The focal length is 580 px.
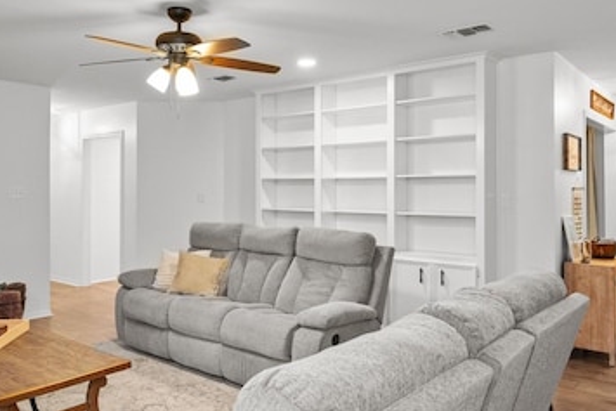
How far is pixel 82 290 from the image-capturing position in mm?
7238

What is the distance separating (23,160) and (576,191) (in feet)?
17.2

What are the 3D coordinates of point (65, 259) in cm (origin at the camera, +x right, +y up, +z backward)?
(-329, -72, -773)

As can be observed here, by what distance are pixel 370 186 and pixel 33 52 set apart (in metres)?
3.26

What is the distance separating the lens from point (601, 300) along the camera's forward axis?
183 inches

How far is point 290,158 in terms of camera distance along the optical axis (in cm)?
643

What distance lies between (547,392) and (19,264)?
16.1 ft

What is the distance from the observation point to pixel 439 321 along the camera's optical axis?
5.79 ft

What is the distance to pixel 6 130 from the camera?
17.8 ft

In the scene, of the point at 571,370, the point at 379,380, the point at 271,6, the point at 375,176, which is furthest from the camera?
the point at 375,176

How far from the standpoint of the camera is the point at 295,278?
14.7 ft

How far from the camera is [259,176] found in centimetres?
639

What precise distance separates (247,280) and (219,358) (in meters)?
0.81

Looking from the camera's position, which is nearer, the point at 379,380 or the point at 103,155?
the point at 379,380

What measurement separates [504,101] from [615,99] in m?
2.82

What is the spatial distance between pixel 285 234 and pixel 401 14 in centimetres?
198

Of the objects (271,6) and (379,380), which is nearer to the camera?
(379,380)

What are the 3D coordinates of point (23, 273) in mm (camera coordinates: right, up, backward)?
(-2820, -664, -5650)

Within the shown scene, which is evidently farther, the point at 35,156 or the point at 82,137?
the point at 82,137

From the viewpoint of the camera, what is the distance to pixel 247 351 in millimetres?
3870

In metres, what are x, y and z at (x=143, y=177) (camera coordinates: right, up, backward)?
(-1.97, 0.34, -6.80)

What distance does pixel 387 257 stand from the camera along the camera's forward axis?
14.0 feet

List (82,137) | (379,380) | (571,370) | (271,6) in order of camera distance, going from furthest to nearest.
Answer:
(82,137)
(571,370)
(271,6)
(379,380)
